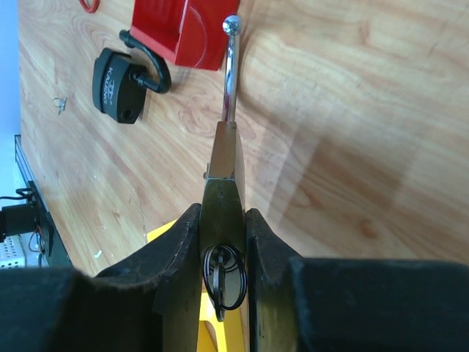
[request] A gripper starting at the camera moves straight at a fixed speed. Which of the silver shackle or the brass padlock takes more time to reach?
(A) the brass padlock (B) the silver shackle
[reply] B
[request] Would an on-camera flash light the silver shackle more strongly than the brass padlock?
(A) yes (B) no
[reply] B
